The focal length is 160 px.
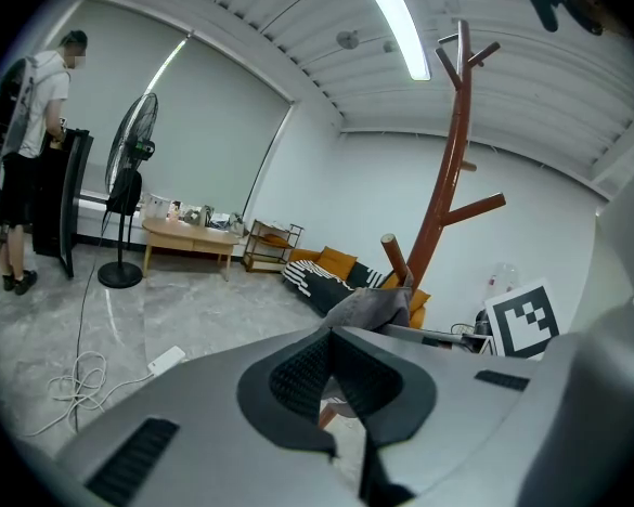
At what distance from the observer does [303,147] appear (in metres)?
2.23

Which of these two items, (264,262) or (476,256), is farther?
(264,262)

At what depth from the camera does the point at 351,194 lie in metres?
2.39

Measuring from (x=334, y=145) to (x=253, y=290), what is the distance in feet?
8.77

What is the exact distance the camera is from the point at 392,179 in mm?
2009

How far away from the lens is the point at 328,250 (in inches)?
93.49

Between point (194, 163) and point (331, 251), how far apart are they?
212.6 cm

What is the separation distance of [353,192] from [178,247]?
2.30 metres

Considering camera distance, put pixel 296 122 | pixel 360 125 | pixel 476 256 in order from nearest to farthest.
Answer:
1. pixel 476 256
2. pixel 296 122
3. pixel 360 125

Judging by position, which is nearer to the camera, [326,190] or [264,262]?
[264,262]

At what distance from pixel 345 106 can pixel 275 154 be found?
1422 millimetres

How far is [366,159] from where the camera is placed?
7.468 ft

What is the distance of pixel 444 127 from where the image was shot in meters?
1.41

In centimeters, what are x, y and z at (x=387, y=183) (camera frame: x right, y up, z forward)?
(97.6, 98.1, 205.2)

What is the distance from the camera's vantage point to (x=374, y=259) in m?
2.09

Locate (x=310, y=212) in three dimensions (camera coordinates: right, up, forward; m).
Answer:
(-0.118, 0.717, 2.829)

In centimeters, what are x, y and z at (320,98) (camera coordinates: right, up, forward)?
(1.2, 240.8, 194.8)

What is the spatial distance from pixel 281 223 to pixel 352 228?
3.635ft

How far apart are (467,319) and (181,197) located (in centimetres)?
355.6

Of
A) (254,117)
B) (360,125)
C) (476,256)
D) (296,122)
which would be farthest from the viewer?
(360,125)

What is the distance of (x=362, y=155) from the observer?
2331 mm

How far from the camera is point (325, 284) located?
1770mm

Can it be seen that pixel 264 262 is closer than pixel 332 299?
No
